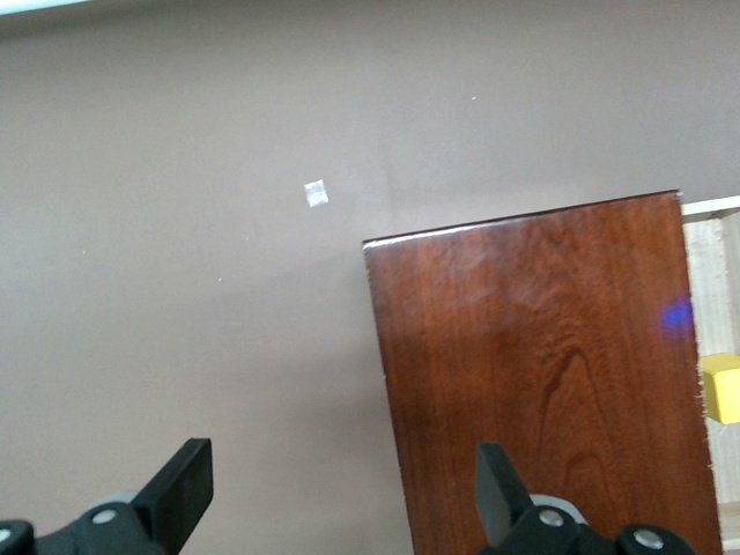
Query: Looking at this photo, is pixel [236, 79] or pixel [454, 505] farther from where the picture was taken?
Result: It's pixel [236, 79].
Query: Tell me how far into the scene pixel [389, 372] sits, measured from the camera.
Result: About 0.367 m from the camera.
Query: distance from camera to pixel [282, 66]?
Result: The depth is 0.554 m.
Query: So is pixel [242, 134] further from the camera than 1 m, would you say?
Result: No.
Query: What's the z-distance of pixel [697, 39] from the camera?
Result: Depth: 0.538 m.
